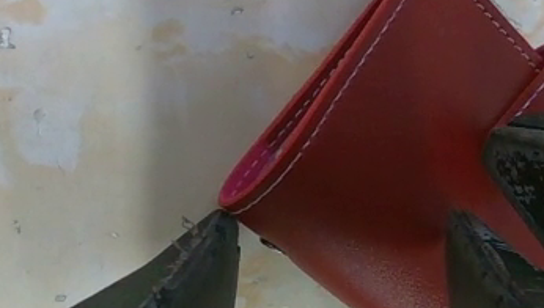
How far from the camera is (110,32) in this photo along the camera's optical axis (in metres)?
0.143

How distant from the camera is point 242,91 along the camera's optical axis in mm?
153

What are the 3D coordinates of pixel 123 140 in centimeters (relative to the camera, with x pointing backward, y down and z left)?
(-14.7, -0.3, 3.1)

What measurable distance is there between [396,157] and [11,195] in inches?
3.13

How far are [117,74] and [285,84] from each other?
37 millimetres

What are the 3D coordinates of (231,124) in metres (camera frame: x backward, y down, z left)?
(-0.153, -0.007, 0.009)

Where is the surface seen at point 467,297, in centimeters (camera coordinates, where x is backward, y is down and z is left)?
(-11.8, 2.6, -3.5)

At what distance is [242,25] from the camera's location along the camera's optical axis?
0.494 feet

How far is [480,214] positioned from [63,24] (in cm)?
9.9

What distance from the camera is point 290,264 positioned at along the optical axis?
0.532ft

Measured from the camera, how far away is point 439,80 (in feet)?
0.479

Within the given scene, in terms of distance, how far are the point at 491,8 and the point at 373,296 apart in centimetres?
7.0

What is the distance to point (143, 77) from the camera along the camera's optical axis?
0.479ft

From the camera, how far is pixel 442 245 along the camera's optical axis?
0.497 feet

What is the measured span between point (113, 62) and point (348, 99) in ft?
0.161

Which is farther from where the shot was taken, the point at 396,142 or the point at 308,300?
the point at 308,300

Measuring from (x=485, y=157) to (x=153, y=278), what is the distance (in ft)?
0.256

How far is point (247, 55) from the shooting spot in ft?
0.498

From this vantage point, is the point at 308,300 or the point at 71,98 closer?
the point at 71,98

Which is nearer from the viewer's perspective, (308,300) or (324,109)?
(324,109)

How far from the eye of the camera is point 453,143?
14.9cm
